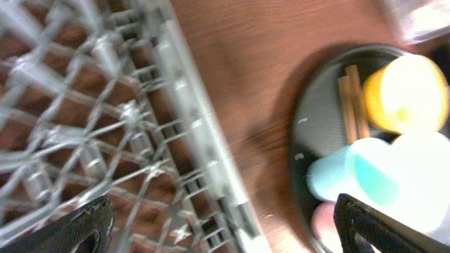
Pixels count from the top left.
the yellow bowl at [405, 93] lateral side	right
tool tip to the round black tray at [318, 134]	27.4 cm
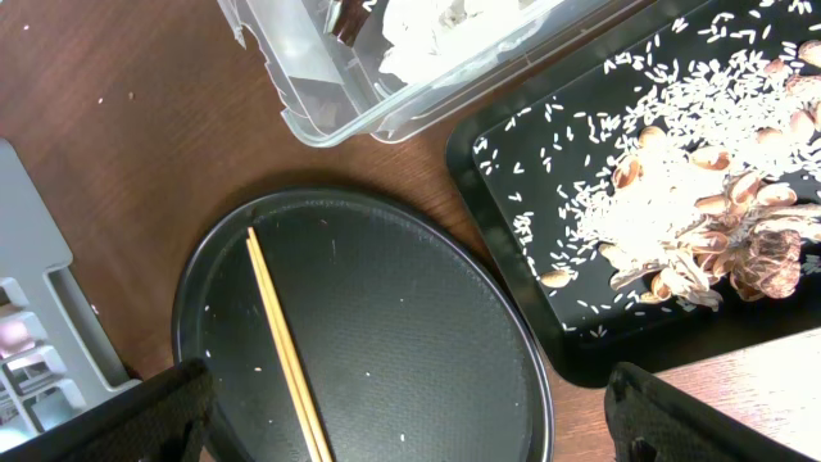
the round black tray at [423, 365] lateral side	right
